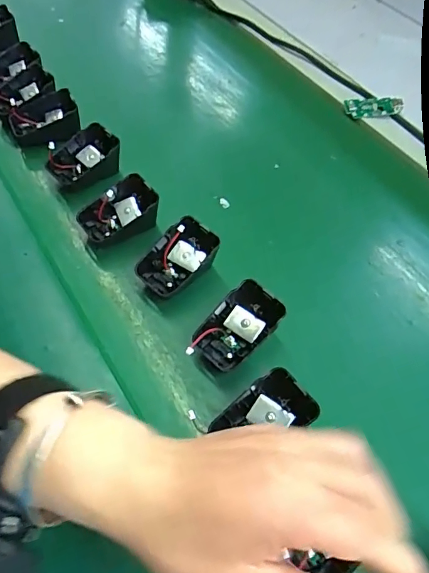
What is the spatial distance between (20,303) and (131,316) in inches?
3.41

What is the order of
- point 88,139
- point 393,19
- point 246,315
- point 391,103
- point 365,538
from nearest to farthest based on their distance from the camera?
1. point 365,538
2. point 246,315
3. point 88,139
4. point 391,103
5. point 393,19

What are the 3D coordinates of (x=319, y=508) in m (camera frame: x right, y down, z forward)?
(0.039, 0.082, 0.168)

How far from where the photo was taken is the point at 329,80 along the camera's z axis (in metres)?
0.59

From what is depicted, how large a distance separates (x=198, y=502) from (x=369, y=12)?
82.1cm

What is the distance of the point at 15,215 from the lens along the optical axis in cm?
42.2

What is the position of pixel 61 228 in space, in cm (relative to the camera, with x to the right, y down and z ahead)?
(-14.1, -5.3, 41.7)

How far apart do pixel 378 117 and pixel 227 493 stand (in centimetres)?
52.2

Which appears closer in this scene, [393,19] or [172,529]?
[172,529]

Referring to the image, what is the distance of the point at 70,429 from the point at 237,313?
0.589 ft

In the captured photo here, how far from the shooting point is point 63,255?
15.76 inches

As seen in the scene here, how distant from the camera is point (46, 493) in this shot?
0.20 m

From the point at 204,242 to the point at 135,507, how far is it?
242 millimetres

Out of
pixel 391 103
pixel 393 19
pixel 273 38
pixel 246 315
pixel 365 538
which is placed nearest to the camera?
pixel 365 538

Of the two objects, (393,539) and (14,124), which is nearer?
(393,539)

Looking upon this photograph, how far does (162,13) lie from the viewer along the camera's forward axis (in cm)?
76.3

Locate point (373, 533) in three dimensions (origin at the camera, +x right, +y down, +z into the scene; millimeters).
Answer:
(60, 94, 173)

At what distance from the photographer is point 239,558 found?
16.9cm

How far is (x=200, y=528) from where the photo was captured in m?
0.17

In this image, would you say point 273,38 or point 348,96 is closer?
point 348,96

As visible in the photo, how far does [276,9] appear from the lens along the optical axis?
748 mm

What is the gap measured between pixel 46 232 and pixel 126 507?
294 mm

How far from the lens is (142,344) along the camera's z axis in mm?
357
